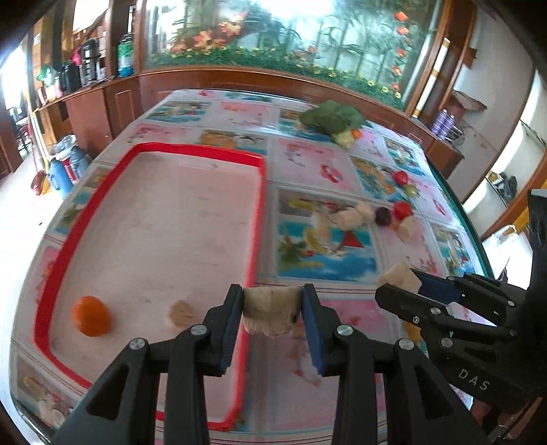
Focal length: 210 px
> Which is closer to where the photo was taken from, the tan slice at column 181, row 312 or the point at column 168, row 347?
The point at column 168, row 347
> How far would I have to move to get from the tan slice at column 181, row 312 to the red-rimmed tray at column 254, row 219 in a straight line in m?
0.113 meters
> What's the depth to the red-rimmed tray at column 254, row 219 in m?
0.208 meters
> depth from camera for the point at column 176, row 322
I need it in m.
0.133 meters
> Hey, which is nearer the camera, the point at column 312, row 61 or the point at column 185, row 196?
The point at column 185, row 196
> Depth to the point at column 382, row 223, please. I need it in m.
0.262 meters
